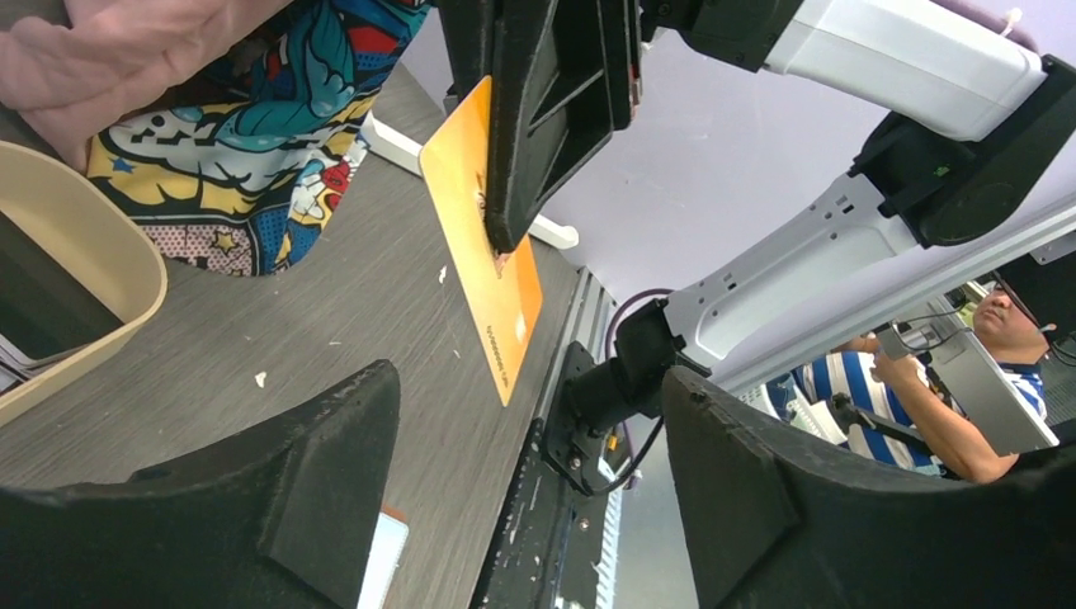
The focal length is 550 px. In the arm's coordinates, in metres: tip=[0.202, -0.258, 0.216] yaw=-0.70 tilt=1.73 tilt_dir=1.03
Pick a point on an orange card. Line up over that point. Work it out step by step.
Orange card: pixel (503, 288)
Where the gripper would land: below the picture
Error right in the picture ≈ -0.012 m
Error up in the picture ≈ 0.028 m
Picture right, in the arm's axes = (cos(yaw), sin(yaw)) = (cos(-0.70), sin(-0.70)) = (0.765, -0.644)
Picture up, in the arm's axes = (-sin(yaw), cos(yaw)) = (0.644, 0.765)
Move = error right × picture right + error up × picture up = -0.012 × (0.765, -0.644) + 0.028 × (0.644, 0.765) = (0.009, 0.029) m
Target = tip + move = (0.202, -0.258) + (0.009, 0.029) = (0.211, -0.229) m
Length of the move = √(0.009² + 0.029²) = 0.030 m
Already lined up (within 0.02 m)? 0.030 ≥ 0.02, so no
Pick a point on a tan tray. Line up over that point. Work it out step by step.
Tan tray: pixel (53, 203)
Where the gripper would land: below the picture
Error right in the picture ≈ -0.148 m
Error up in the picture ≈ 0.124 m
Picture right, in the arm's axes = (cos(yaw), sin(yaw)) = (cos(-0.70), sin(-0.70)) = (0.765, -0.644)
Picture up, in the arm's axes = (-sin(yaw), cos(yaw)) = (0.644, 0.765)
Move = error right × picture right + error up × picture up = -0.148 × (0.765, -0.644) + 0.124 × (0.644, 0.765) = (-0.033, 0.190) m
Target = tip + move = (0.202, -0.258) + (-0.033, 0.190) = (0.169, -0.068) m
Length of the move = √((-0.033)² + 0.190²) = 0.193 m
Already lined up (within 0.02 m)? 0.193 ≥ 0.02, so no
